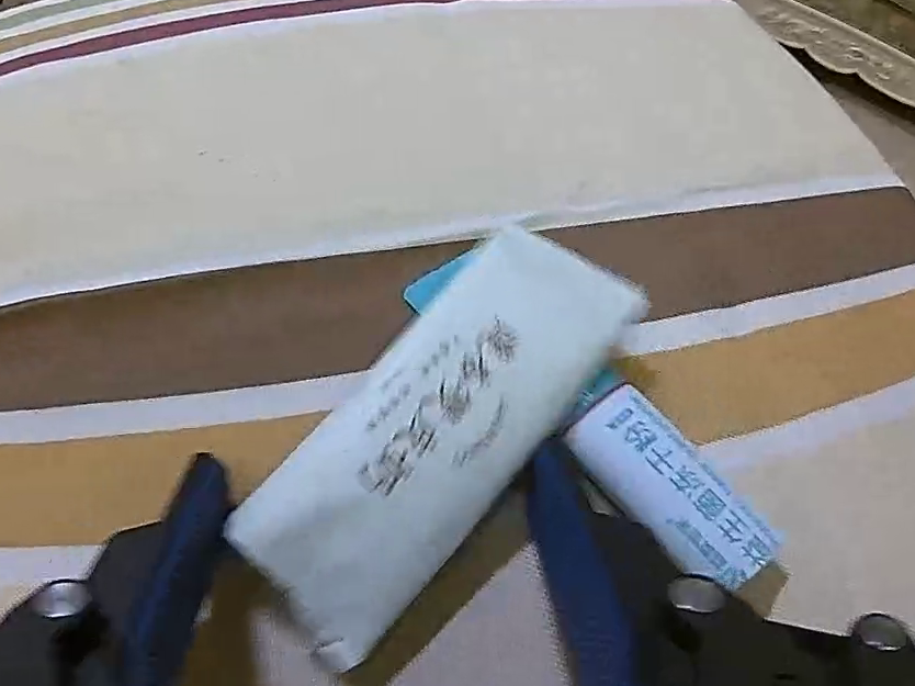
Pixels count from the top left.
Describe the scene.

A pale, soft-looking packet with dark printed characters sits between two dark blue and black gripper fingers. A slim white stick packet with teal print and a partly hidden teal item are beside and beneath it. They are over a cloth with cream, brown, tan and white stripes.

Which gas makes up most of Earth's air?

Nitrogen

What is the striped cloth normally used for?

Covering a surface

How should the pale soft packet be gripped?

Grip it gently by its sides so the soft packet isn't crushed.

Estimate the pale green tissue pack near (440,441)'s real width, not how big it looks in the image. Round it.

3 cm

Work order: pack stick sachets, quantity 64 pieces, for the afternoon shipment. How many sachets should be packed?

The work order calls for 64 pieces.

